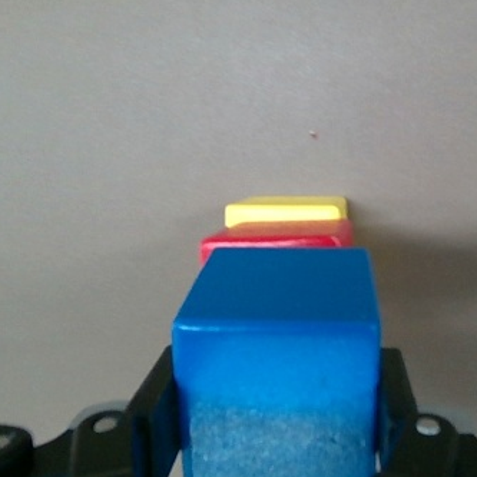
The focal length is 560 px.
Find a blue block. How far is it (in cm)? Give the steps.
Location: (277, 325)
Opposite edges: (175, 370), (378, 370)
Size in the image = 378 - 175 = 203 px
Physical size ≈ 5.0 cm
Depth = focal length · physical size / size in the image = 560 · 5.0 / 203 = 13.8 cm
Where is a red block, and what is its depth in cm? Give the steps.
Location: (305, 232)
Opposite edges: (199, 246), (351, 227)
Size in the image = √((351 - 199)² + (246 - 227)²) = 153 px
Physical size ≈ 6.4 cm
Depth = focal length · physical size / size in the image = 560 · 6.4 / 153 = 23.4 cm
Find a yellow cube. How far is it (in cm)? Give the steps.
Location: (257, 209)
Opposite edges: (226, 213), (346, 204)
Size in the image = √((346 - 226)² + (213 - 204)²) = 120 px
Physical size ≈ 5.7 cm
Depth = focal length · physical size / size in the image = 560 · 5.7 / 120 = 26.6 cm
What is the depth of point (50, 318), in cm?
30.7
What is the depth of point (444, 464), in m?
0.10
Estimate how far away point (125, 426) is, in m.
0.12
